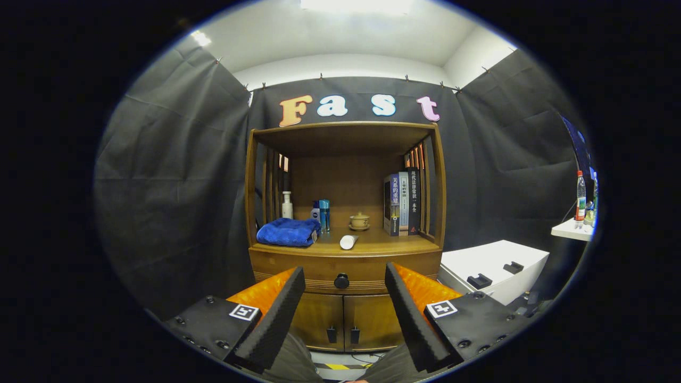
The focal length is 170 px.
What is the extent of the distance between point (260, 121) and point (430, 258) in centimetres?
173.8

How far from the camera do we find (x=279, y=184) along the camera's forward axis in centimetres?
69.3

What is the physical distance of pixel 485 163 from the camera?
3.505 feet

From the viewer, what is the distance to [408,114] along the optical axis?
1280 mm

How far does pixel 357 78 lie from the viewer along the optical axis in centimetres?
138.4

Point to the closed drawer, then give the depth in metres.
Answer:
[346, 272], 0.436 metres

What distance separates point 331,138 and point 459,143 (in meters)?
1.206

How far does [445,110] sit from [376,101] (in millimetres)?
652

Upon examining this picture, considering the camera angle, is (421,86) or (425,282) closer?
(425,282)

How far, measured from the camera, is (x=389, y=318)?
42.7cm

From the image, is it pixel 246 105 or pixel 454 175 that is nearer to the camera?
pixel 454 175

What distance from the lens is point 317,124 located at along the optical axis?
46.6cm

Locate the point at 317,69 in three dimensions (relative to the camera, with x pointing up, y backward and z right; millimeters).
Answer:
(1692, -1446, -319)

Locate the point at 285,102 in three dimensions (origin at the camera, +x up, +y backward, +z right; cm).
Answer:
(109.1, -141.5, -59.4)

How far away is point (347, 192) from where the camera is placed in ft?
2.683

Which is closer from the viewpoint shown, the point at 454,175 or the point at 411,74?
the point at 454,175

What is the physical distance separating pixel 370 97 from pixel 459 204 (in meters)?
1.320

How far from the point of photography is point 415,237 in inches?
22.03
